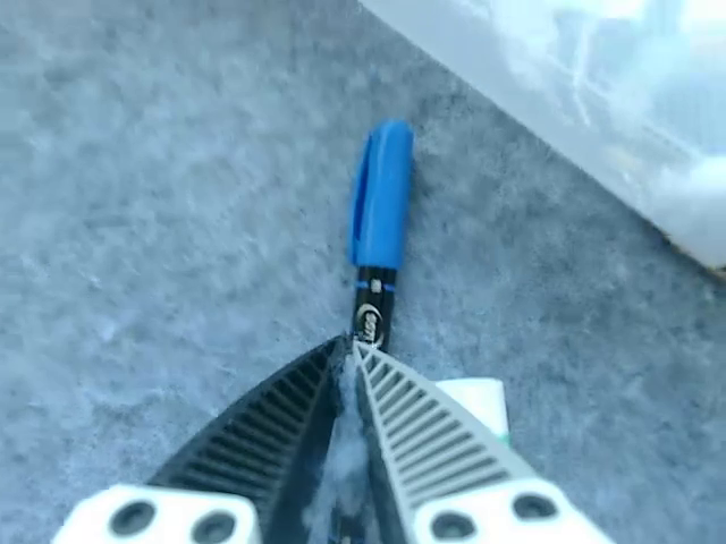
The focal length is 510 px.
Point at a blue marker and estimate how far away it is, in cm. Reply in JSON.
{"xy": [383, 170], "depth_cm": 13.8}
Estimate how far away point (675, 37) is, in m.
0.14
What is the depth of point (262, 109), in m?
0.15
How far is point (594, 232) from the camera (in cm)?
13.9
